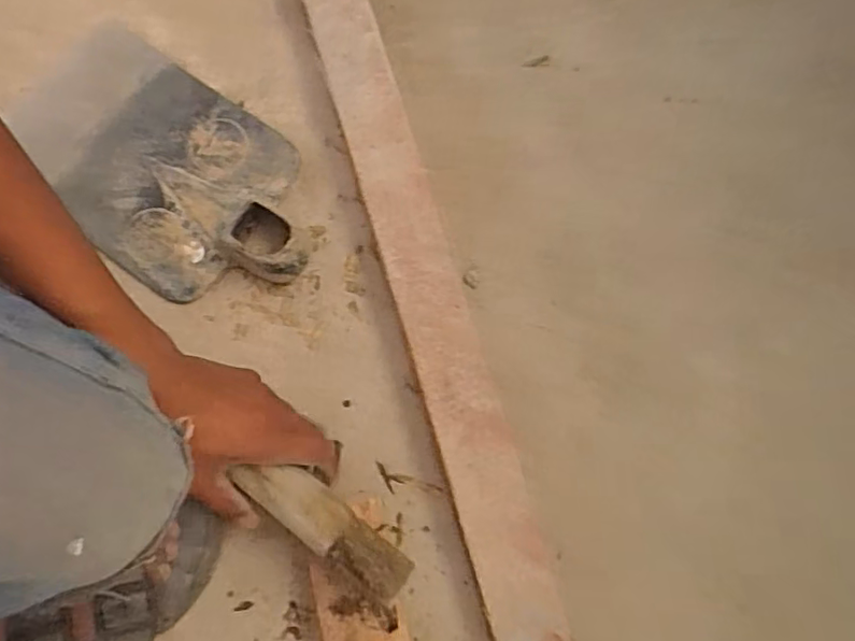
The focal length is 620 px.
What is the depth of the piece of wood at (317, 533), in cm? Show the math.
Edges: (237, 466), (395, 600)
Actual size: about 14.0 cm
Size in the image = sqrt((395 - 237)^2 + (600 - 466)^2) = 207 px
Distance = focal length * actual size / size in the image = 620 * 14.0 / 207 = 41.9 cm
